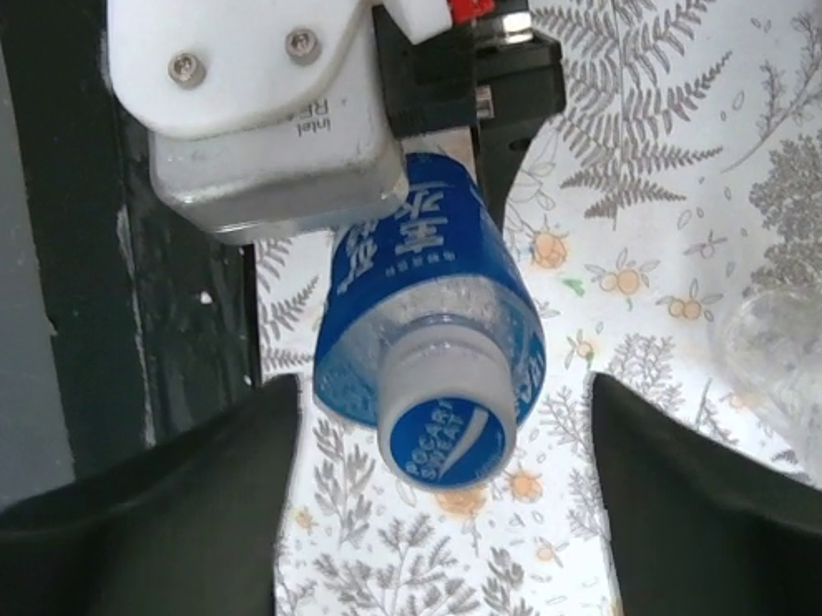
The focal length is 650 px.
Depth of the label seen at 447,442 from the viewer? about 136 mm
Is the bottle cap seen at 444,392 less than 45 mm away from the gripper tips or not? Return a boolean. true
